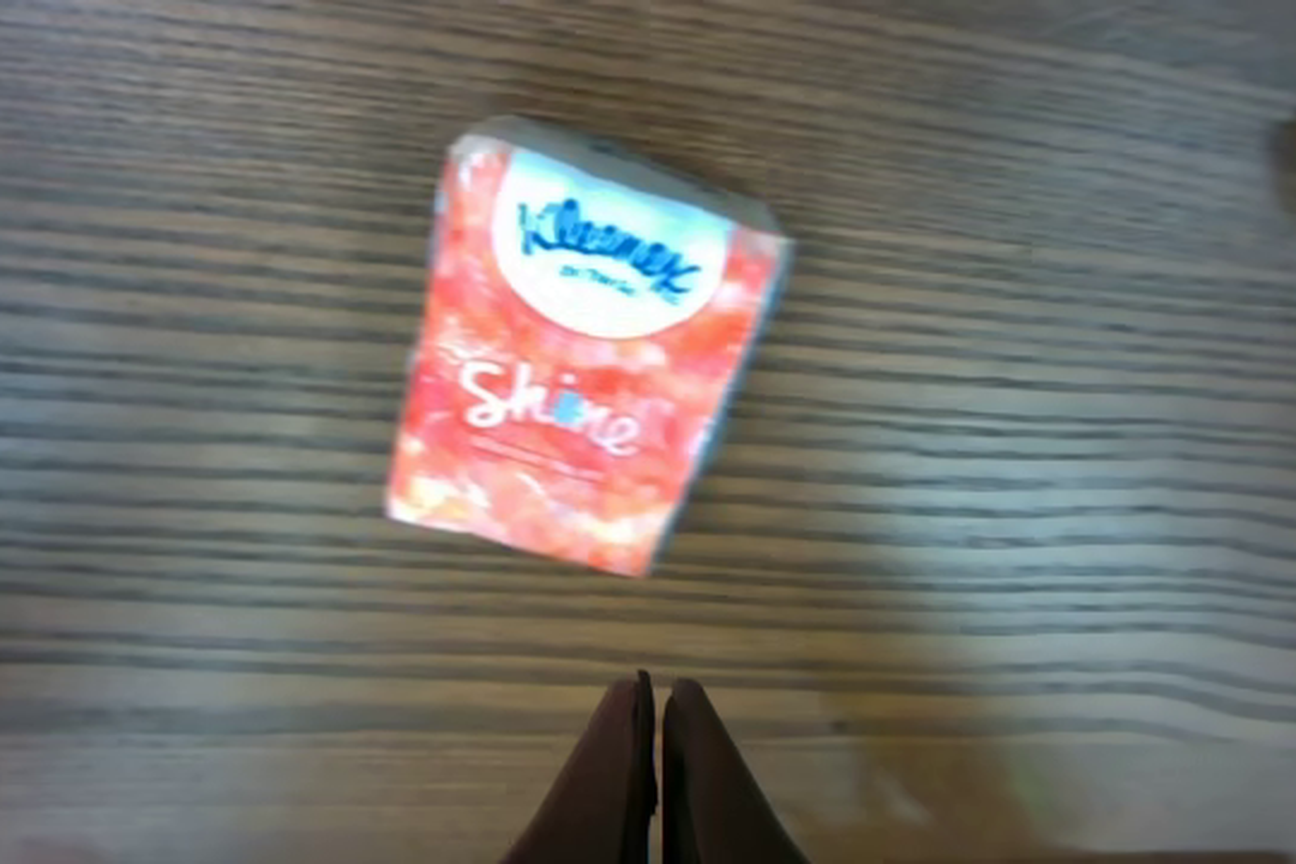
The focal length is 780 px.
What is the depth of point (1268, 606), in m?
0.213
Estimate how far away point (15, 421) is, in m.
0.157
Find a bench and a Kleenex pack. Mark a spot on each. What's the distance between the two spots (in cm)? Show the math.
Bench: at (1095, 598), depth ≈ 20.6 cm
Kleenex pack: at (584, 361), depth ≈ 13.2 cm
Offset across the image ≈ 14.1 cm
Depth offset = 20.6 - 13.2 = 7.4 cm
Distance = sqrt(offset across the image^2 + depth offset^2) = sqrt(14.1^2 + 7.4^2) = 15.9 cm
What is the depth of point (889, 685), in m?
0.217
